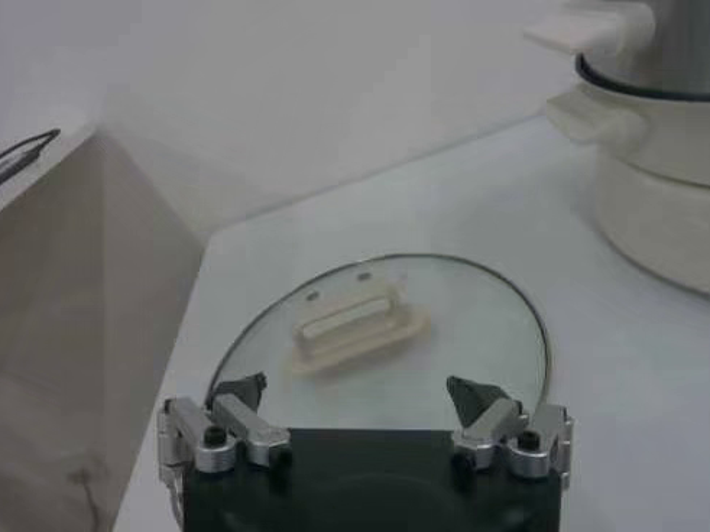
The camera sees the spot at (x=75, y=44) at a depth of 22.2 in.
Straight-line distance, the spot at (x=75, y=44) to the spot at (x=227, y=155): 8.7 in.
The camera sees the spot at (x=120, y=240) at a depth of 27.9 in.
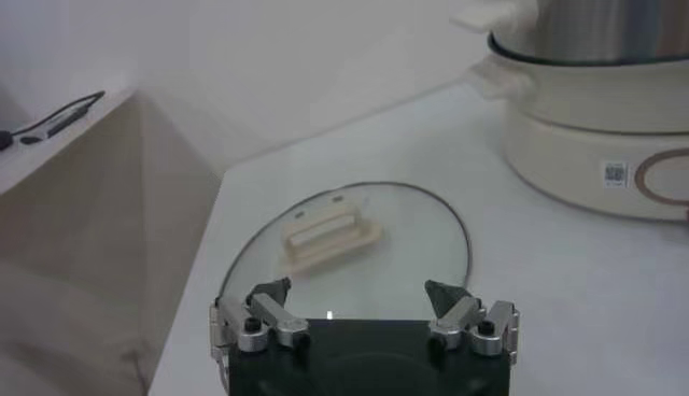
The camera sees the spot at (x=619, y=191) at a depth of 11.7 in.
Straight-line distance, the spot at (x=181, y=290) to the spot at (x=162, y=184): 11.8 in.
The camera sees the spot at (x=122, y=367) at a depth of 39.8 in.
